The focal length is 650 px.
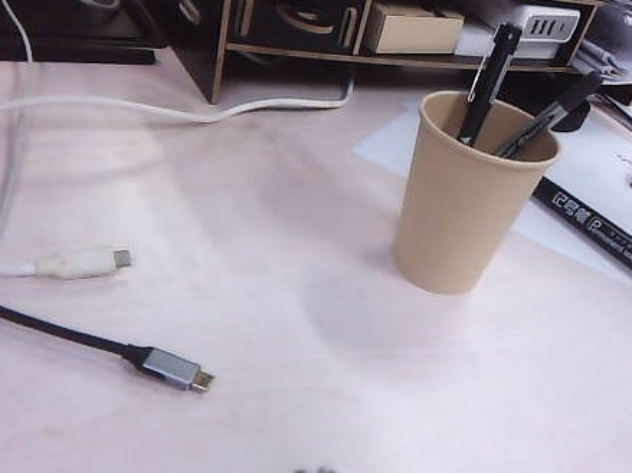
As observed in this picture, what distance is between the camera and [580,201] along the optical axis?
446 mm

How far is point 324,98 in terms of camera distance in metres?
0.522

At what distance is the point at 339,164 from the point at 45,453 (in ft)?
0.863

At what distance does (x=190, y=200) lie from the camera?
0.374 meters

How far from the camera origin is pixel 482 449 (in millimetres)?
274

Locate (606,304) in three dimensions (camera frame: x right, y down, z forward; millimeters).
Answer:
(174, 41, 379)

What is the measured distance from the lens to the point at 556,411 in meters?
0.300

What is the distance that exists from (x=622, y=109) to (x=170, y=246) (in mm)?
518

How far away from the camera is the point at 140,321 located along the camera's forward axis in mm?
295

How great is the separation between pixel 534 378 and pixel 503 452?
5.4cm

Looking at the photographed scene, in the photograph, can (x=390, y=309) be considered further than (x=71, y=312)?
Yes

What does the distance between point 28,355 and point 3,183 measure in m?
0.121

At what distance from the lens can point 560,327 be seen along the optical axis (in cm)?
35.3

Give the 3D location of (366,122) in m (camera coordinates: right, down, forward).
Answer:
(0.039, -0.088, 0.504)

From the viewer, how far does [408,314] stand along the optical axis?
1.097ft

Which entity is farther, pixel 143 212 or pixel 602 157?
pixel 602 157

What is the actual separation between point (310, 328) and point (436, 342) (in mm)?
64

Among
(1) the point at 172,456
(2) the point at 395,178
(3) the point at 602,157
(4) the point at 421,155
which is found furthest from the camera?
(3) the point at 602,157

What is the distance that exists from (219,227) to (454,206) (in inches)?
5.06

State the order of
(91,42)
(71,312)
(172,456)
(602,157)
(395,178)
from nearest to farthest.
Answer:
(172,456)
(71,312)
(395,178)
(91,42)
(602,157)

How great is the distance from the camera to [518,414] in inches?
11.57

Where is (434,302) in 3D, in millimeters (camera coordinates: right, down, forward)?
(63, 36, 346)

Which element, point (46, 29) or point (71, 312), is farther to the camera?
point (46, 29)
